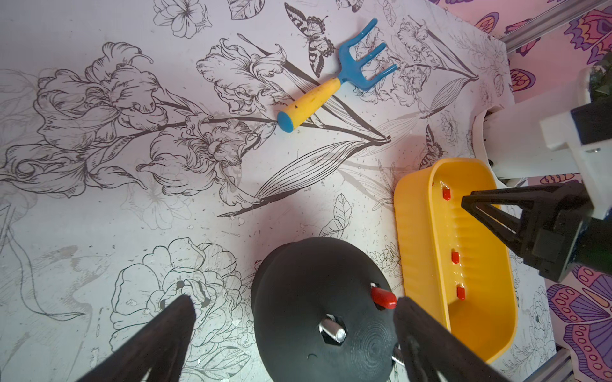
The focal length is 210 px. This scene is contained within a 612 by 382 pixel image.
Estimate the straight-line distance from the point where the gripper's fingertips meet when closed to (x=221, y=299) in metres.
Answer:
0.143

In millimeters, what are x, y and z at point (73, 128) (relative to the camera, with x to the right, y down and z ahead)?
(-182, -46, 176)

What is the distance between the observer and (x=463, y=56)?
464 mm

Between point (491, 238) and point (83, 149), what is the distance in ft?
1.682

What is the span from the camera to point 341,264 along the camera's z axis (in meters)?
0.156

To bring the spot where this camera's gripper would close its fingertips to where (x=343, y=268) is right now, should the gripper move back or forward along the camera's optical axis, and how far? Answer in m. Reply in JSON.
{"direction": "forward", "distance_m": 0.058}

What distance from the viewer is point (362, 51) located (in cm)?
33.3

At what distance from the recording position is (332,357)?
0.128 meters

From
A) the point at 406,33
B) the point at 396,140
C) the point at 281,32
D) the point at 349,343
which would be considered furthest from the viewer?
the point at 406,33

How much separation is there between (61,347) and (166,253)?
87 mm

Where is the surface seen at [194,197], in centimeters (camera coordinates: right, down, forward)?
(-9.7, 0.9, 20.9)

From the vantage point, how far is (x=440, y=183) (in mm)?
371

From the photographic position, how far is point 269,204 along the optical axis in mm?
240

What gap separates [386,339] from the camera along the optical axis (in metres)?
0.139

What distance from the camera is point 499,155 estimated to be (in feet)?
1.361

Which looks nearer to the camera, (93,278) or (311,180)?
(93,278)

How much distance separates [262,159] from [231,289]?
0.429 feet

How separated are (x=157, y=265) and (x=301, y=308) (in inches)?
5.31

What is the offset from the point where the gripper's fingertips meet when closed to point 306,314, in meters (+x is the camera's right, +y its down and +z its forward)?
(0.007, 0.026, 0.042)

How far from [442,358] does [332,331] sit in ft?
0.232

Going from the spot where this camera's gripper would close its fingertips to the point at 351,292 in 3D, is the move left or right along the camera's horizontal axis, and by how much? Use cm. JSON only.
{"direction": "right", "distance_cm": 3.7}

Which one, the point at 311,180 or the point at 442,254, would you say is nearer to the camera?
the point at 311,180

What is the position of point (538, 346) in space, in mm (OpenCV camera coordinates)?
(515, 315, 453)

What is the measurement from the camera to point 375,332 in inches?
5.36

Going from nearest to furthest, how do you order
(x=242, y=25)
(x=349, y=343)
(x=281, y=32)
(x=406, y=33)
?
(x=349, y=343) < (x=242, y=25) < (x=281, y=32) < (x=406, y=33)

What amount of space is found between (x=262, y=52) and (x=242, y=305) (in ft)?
0.877

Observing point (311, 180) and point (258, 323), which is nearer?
point (258, 323)
